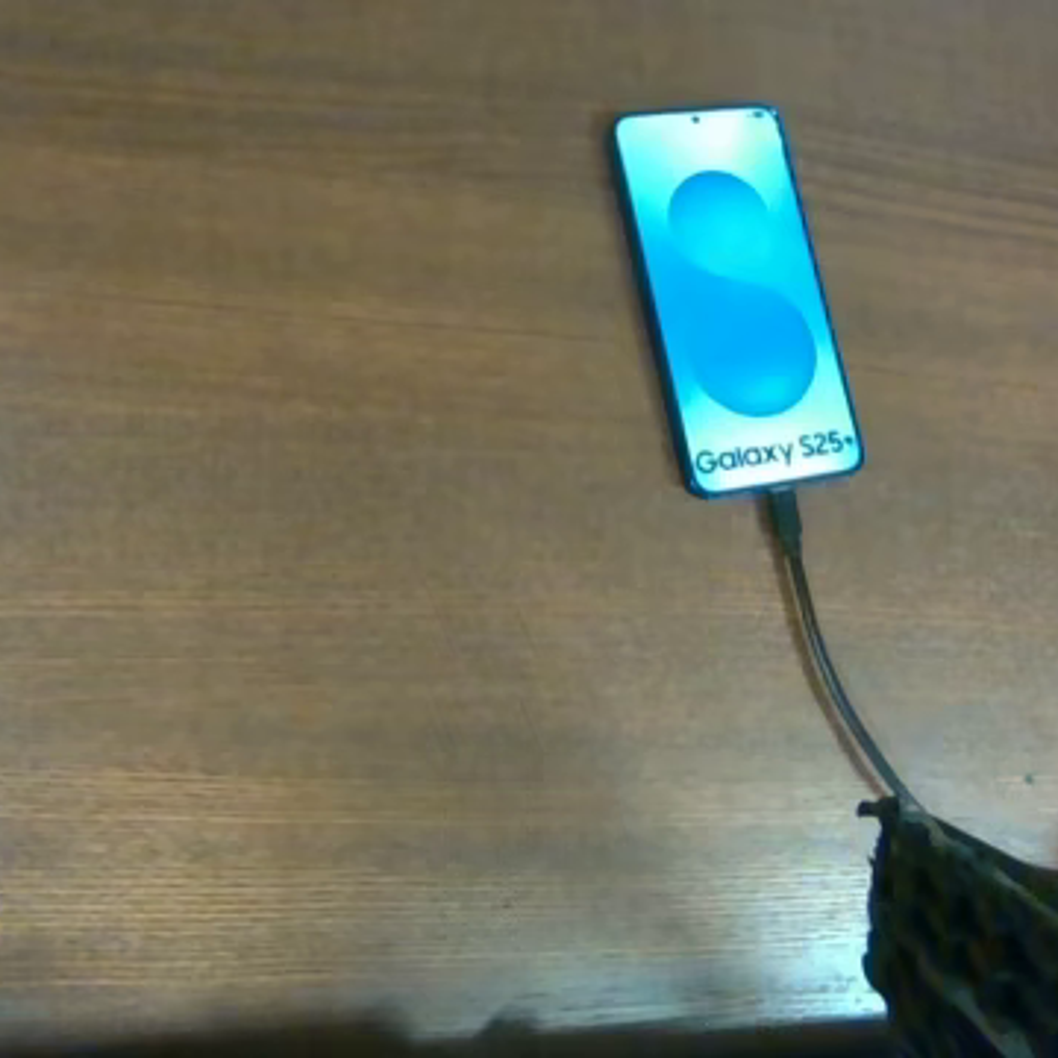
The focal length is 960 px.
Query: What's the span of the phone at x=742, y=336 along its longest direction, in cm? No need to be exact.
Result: About 16 centimetres, I think.
